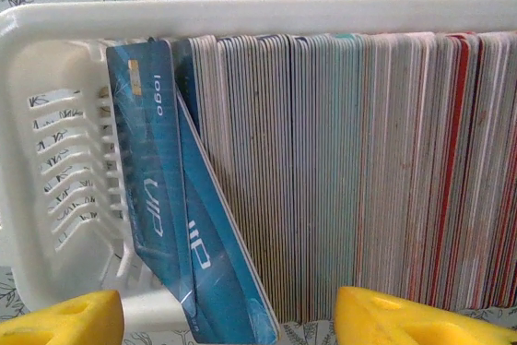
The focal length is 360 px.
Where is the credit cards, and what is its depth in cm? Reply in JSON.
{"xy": [158, 187], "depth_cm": 9.4}
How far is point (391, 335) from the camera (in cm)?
6.6
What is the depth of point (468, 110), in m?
0.094
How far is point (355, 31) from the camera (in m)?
0.100
